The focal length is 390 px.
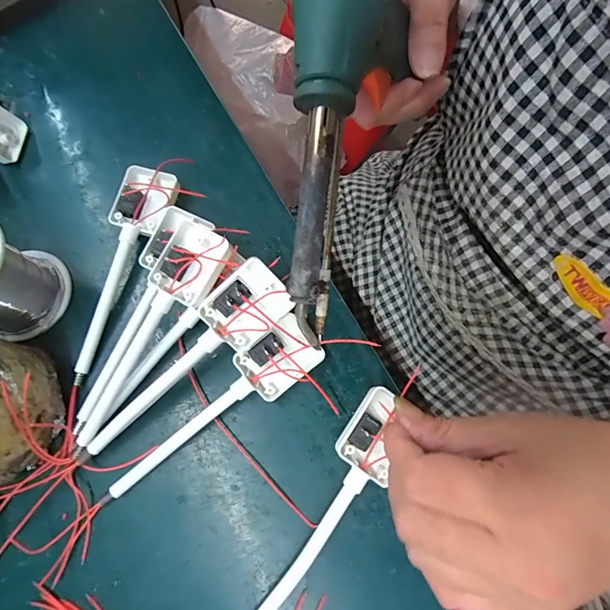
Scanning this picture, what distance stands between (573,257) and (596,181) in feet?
0.129

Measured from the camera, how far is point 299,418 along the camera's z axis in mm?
245

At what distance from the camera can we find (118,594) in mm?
221

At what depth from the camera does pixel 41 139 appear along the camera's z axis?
31.9 cm

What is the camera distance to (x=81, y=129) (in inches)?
12.52

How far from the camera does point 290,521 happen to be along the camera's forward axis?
22.7 centimetres

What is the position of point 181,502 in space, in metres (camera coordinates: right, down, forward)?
(-0.074, 0.119, 0.233)

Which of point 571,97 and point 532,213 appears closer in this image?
point 571,97

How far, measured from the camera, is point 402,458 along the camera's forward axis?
0.560ft

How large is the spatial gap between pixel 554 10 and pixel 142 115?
0.939 feet

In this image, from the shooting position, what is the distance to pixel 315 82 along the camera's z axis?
0.519 feet

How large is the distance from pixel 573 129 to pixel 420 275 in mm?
149

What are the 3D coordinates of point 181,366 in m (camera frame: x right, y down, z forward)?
(-0.072, 0.036, 0.225)

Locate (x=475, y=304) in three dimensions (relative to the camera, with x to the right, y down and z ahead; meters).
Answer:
(0.123, 0.000, 0.280)

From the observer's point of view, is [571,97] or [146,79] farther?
[146,79]

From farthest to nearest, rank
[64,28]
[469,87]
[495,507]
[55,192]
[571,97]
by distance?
[64,28], [55,192], [469,87], [571,97], [495,507]

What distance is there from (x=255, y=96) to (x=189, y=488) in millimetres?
554

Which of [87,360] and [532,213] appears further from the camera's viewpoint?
[87,360]

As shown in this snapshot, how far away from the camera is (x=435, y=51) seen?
20.6 cm

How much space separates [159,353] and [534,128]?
0.825 ft

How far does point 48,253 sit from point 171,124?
0.456 feet

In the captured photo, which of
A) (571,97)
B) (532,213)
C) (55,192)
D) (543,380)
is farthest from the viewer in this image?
(55,192)

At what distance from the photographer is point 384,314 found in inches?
14.15
